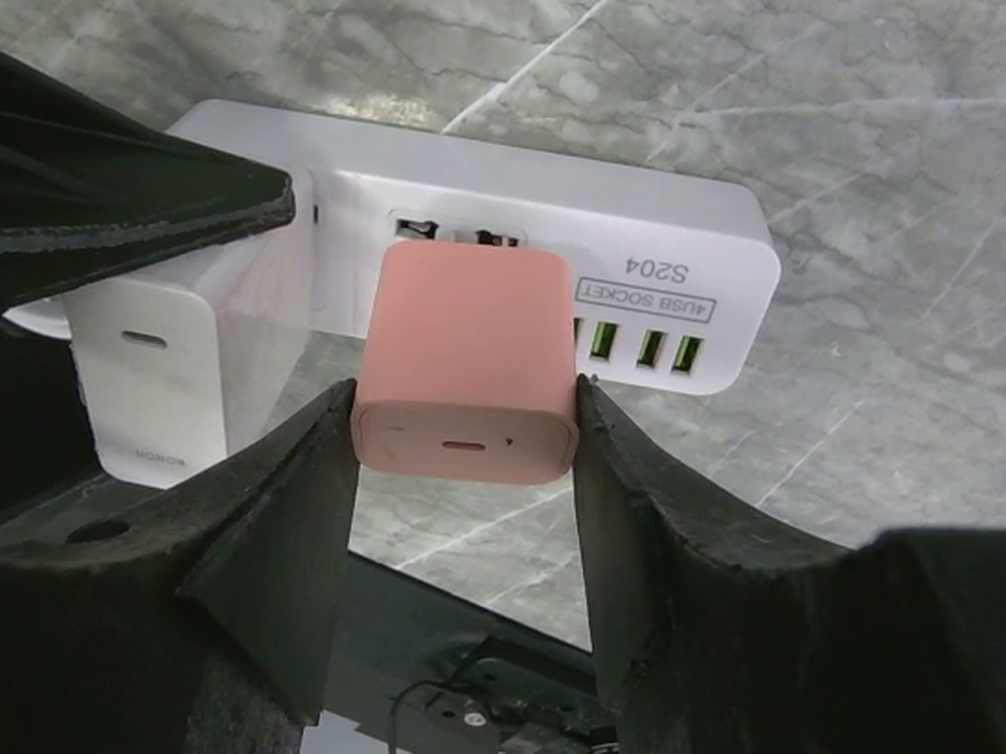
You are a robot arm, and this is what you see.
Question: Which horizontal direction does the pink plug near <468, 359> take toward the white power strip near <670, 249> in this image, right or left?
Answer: right

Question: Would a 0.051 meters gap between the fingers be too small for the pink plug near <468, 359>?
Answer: no

